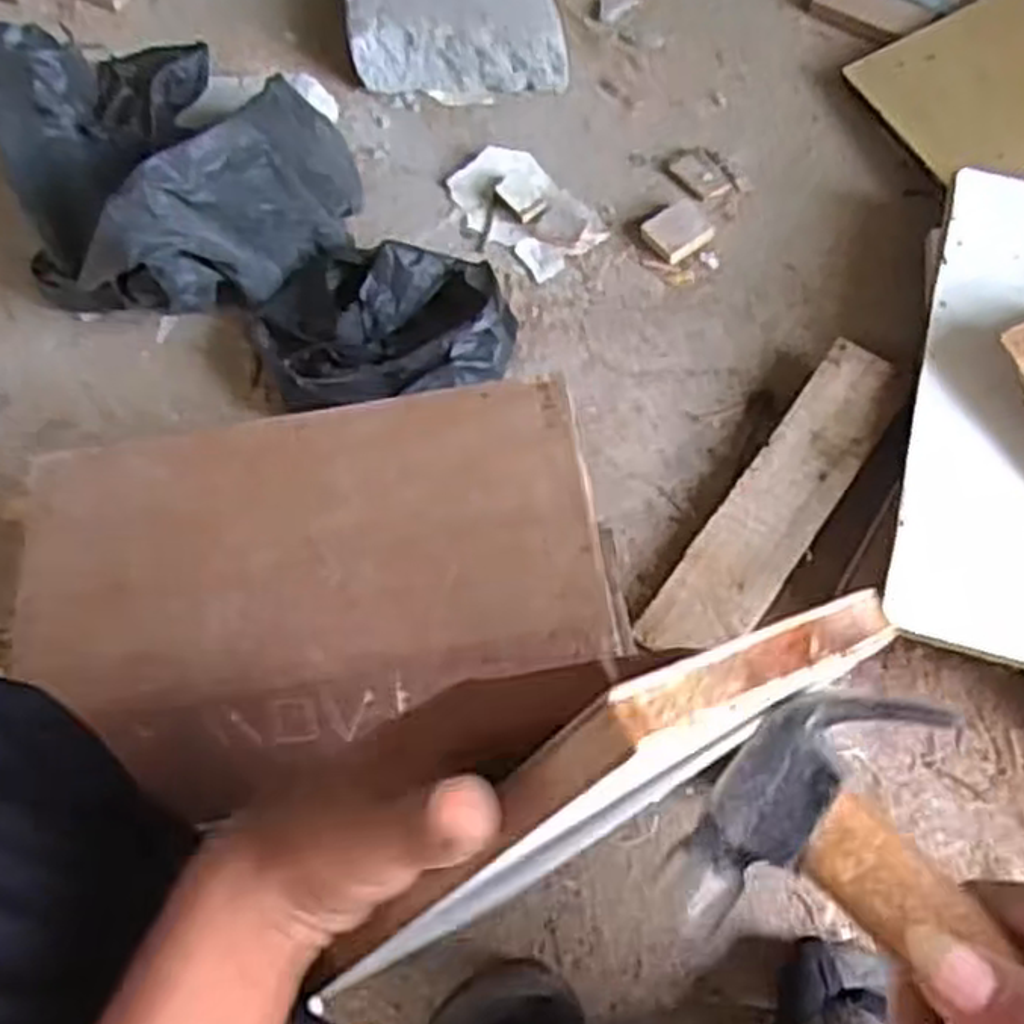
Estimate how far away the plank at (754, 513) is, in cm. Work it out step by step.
Endpoints: (881, 358), (679, 647)
True size ≈ 26.6 cm
Apparent size = √((881 − 679)² + (647 − 358)²) = 353 px
Focal length ≈ 1010 px
Depth = focal length × true size ÷ apparent size = 1010 × 26.6 ÷ 353 = 76.1 cm
